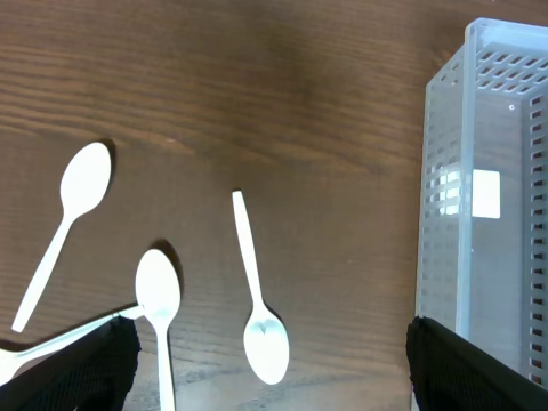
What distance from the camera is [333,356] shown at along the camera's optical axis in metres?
0.326

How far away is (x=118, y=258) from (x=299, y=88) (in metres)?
0.225

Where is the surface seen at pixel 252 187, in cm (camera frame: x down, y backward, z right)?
(-1.6, -33.6, -1.9)

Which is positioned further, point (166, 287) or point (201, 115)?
point (201, 115)

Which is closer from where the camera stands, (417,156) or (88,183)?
(88,183)

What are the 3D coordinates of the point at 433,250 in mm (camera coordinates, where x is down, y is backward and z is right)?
(38, -316, 135)

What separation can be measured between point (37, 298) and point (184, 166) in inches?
6.52

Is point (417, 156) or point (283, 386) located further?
point (417, 156)

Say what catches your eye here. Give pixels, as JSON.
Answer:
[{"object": "clear container", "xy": [518, 206]}]

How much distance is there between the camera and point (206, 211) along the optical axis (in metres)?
0.328

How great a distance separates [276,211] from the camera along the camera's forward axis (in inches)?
13.20

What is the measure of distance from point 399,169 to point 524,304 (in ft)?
0.558

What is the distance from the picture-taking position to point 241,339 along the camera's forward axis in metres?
0.319

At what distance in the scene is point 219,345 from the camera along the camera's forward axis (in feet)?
1.038

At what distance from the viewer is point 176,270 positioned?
0.320 m

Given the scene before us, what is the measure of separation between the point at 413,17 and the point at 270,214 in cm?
24.8

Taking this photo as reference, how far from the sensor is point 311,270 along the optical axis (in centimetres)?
33.3

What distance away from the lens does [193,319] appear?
317 mm
